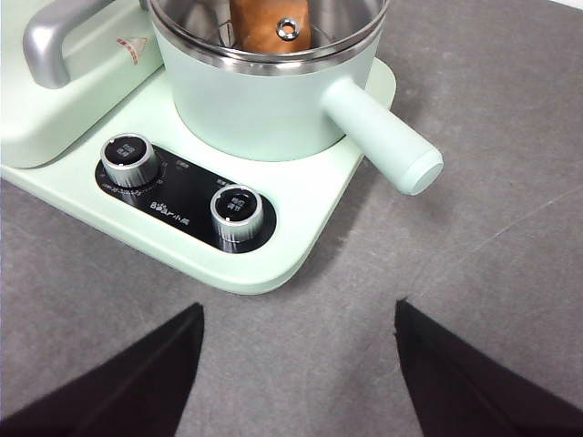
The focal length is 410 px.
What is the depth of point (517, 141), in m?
0.42
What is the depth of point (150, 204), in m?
0.28
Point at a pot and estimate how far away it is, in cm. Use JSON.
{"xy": [265, 101], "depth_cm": 25.9}
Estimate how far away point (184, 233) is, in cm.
26.7
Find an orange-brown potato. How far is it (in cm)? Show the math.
Position in the image: (265, 22)
Endpoints: (232, 26), (311, 26)
Apparent size = 311 − 232 = 79 px
True size ≈ 5.7 cm
Depth = focal length × true size / apparent size = 410 × 5.7 / 79 = 29.6 cm
